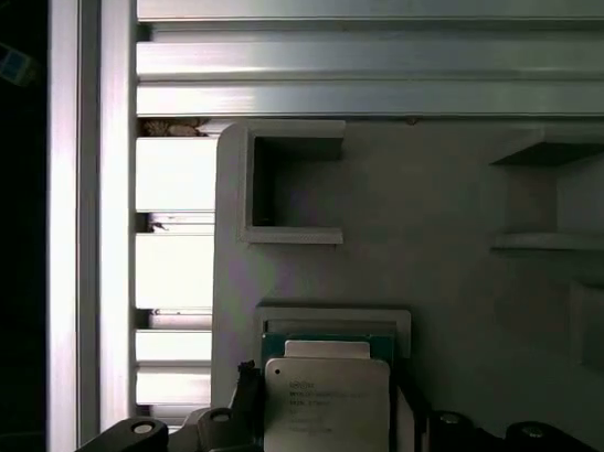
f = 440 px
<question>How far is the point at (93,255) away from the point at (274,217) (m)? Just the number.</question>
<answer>0.078</answer>
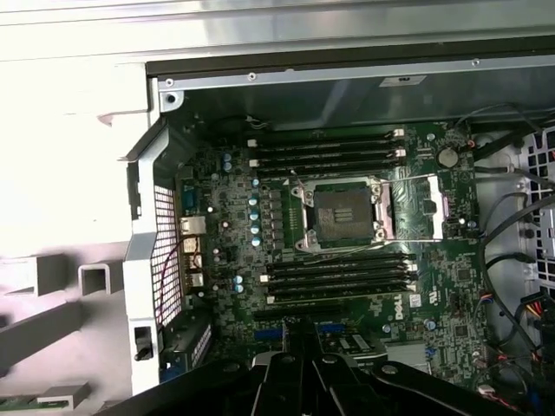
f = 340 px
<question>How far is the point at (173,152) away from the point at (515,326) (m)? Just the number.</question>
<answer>0.367</answer>
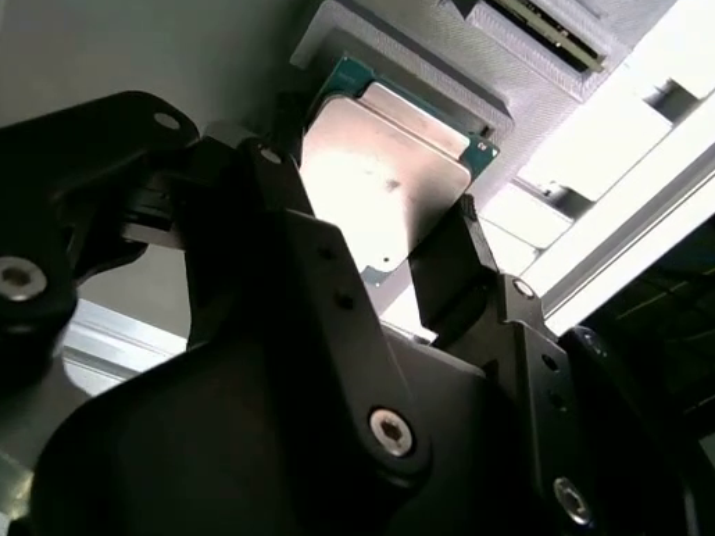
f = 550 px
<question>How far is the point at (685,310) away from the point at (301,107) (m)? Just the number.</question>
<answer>1.440</answer>
